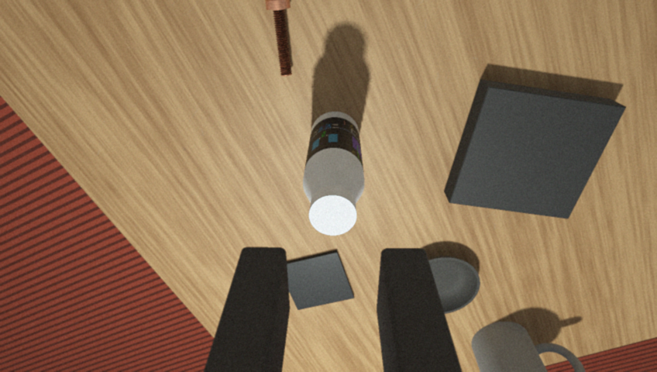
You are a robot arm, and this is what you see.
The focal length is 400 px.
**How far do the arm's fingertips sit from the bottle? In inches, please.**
6.9

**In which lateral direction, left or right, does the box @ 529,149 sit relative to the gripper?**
right

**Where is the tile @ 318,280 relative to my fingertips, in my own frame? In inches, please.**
left: 0.7, down: 10.0, forward: 10.5

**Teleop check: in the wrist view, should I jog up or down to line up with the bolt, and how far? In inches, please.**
up: 0.4

